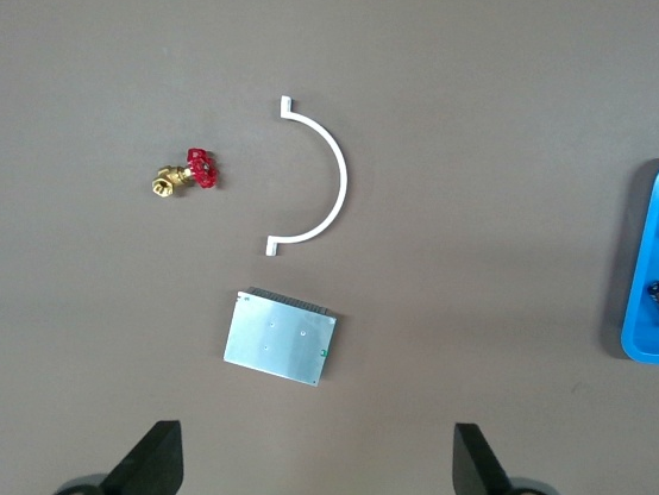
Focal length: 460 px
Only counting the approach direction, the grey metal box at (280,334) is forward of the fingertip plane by 43.0 centimeters.
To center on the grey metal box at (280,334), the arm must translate left.
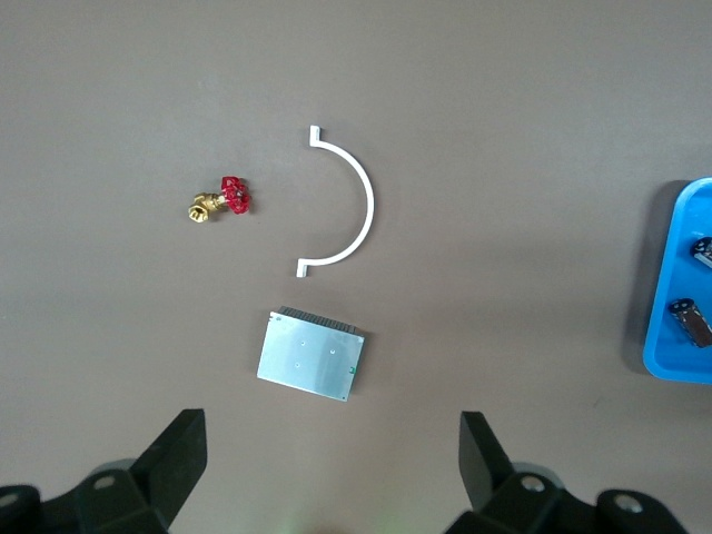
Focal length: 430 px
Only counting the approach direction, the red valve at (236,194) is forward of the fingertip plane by 39.7 centimeters.
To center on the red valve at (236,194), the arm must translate left.
